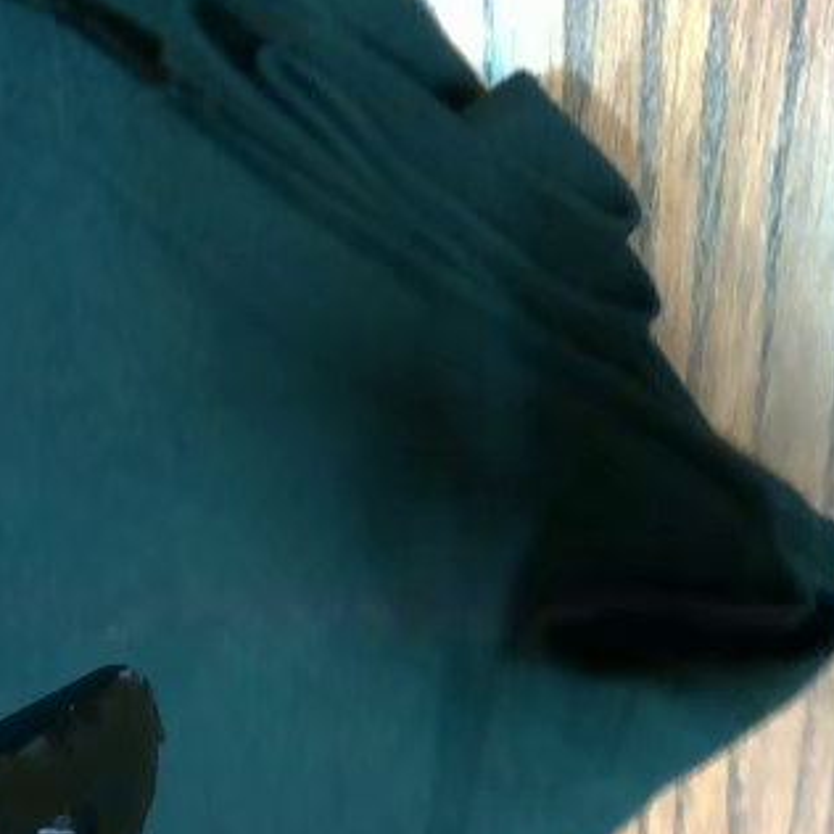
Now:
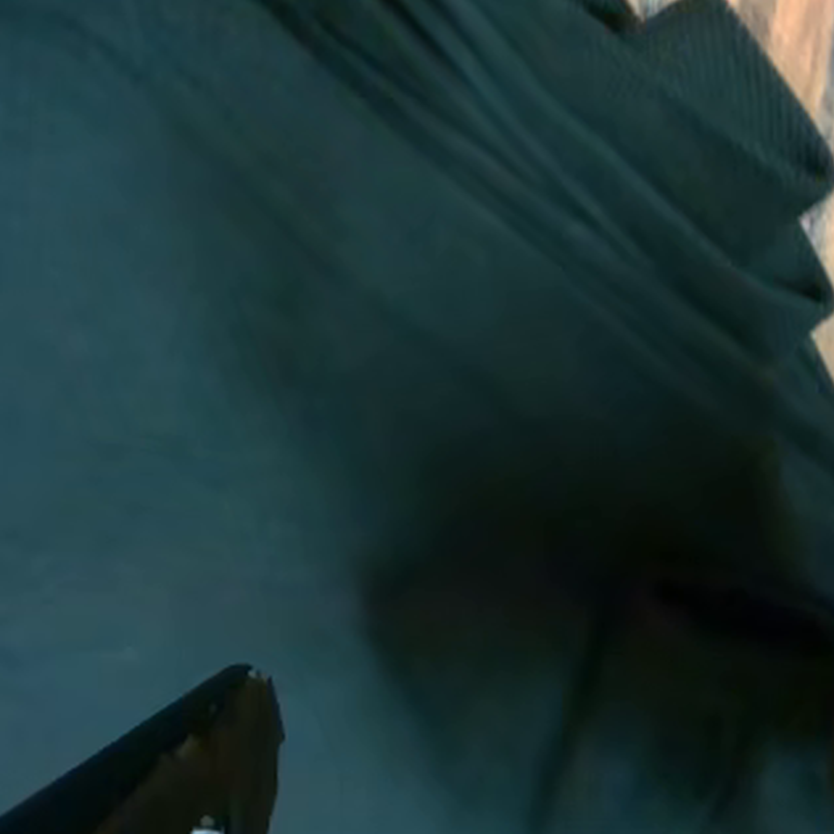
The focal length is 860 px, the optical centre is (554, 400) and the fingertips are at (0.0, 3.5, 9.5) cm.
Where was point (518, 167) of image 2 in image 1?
[391, 225]
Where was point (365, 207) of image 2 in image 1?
[274, 262]
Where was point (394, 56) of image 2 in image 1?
[285, 143]
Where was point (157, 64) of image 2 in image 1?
[94, 157]
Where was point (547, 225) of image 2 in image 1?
[419, 267]
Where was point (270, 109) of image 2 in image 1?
[190, 190]
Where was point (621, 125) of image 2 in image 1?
[469, 187]
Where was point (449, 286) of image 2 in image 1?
[349, 318]
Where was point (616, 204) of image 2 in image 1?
[471, 246]
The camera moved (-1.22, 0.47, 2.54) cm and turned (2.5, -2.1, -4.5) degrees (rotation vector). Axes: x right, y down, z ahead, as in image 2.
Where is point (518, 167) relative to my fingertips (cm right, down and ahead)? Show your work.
Match in image 1: (391, 225)
Lens distortion: small
With the camera's turn undone = (391, 225) rotated by (-2.5, 2.1, 4.5) degrees = (437, 254)
Parallax in y = 254 - 167 = 87 px
Pixels from centre = 254 - 400 = -146 px
Depth = (focal length * move down - pixels from centre * move ahead) / parallax = (860 * 0.47 - (-146) * 2.54) / 87 = (404.2 - (-370.84)) / 87 = 775.04 / 87 = 8.9 cm
Right of the camera = (x - centre x) * depth / focal length = (518 - 554) * 8.9 / 860 = -0.4 cm
Down from the camera = (y - centre y) * depth / focal length = (167 - 400) * 8.9 / 860 = -2.4 cm
Offset = (right, down, depth) - fingertips = (-0.4, -2.4, 8.9) - (0.0, 3.5, 9.5) = (-0.4, -5.9, -0.6) cm
Would closing now pinch that exact spot? no
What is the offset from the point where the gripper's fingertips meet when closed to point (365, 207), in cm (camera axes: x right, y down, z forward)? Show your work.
Match in image 1: (274, 262)
Lens distortion: small
With the camera's turn undone = (274, 262) rotated by (-2.5, 2.1, 4.5) degrees = (320, 282)
Parallax in y = 282 - 207 = 75 px
Pixels from centre = 282 - 400 = -118 px
Depth = (focal length * move down - pixels from centre * move ahead) / parallax = (860 * 0.47 - (-118) * 2.54) / 75 = (404.2 - (-299.72)) / 75 = 703.92 / 75 = 9.4 cm
Right of the camera = (x - centre x) * depth / focal length = (365 - 554) * 9.4 / 860 = -2.1 cm
Down from the camera = (y - centre y) * depth / focal length = (207 - 400) * 9.4 / 860 = -2.1 cm
Offset = (right, down, depth) - fingertips = (-2.1, -2.1, 9.4) - (0.0, 3.5, 9.5) = (-2.1, -5.6, -0.1) cm
Would closing now pinch that exact spot? no
